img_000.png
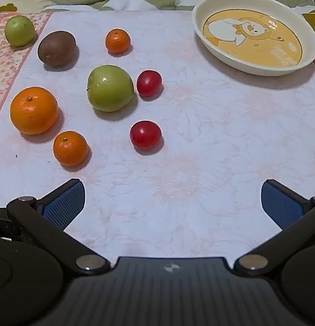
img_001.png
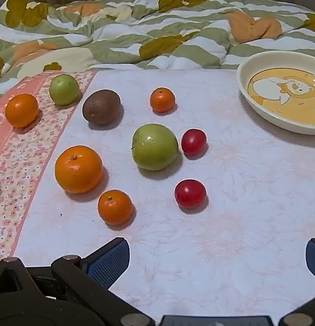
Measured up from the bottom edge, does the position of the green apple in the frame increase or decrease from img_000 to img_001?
decrease
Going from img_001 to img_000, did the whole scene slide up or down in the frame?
up
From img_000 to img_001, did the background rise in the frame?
no
